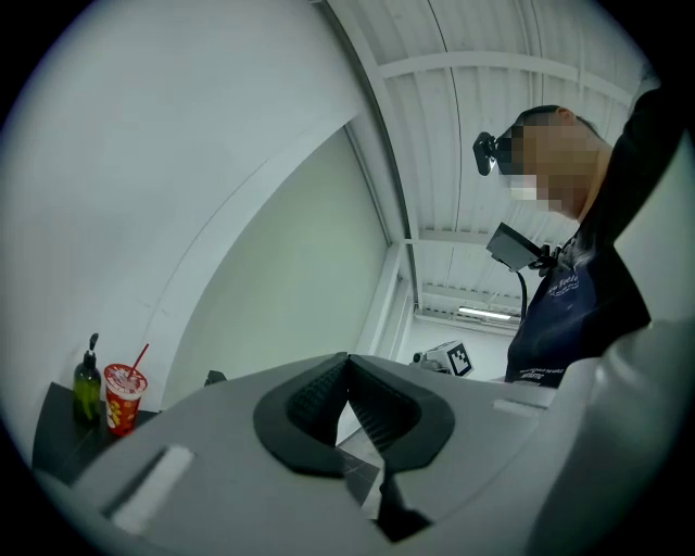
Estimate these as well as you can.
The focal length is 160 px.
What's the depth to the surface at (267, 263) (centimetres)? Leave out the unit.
68
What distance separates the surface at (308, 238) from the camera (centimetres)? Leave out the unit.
88
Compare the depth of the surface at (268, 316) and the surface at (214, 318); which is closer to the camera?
surface at (214, 318)
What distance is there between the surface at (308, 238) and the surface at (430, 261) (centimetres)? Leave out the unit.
239
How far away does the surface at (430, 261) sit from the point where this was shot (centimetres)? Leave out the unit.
261
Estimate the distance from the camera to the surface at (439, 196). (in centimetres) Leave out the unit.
156
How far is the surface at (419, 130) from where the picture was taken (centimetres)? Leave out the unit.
106
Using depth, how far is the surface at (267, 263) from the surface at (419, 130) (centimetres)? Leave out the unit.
157
